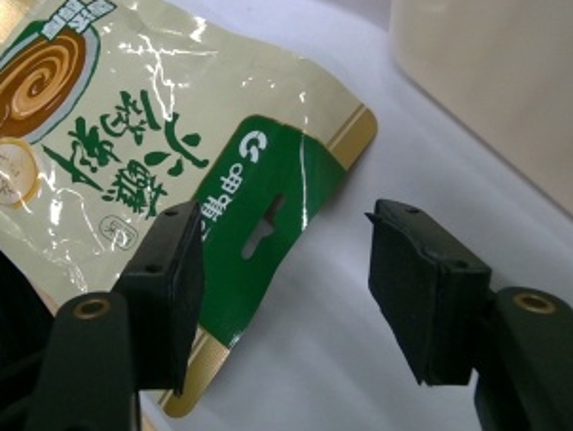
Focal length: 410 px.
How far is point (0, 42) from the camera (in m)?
0.184
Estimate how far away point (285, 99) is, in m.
0.156
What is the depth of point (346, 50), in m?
0.166
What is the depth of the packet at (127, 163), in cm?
16.7
